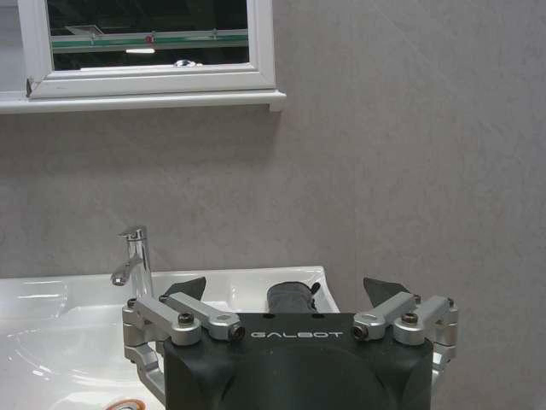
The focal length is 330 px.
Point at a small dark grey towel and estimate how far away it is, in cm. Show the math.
Location: (287, 296)
Opposite edges: (267, 297), (312, 297)
Size in the image = 312 − 267 = 45 px
Real size ≈ 9.1 cm
Depth = focal length × real size / size in the image = 330 × 9.1 / 45 = 66.7 cm
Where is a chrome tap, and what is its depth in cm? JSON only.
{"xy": [137, 269], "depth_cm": 69.9}
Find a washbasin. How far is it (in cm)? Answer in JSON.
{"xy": [63, 362], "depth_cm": 66.0}
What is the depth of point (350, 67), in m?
0.756
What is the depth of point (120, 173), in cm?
76.6
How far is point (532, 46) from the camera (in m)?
0.761
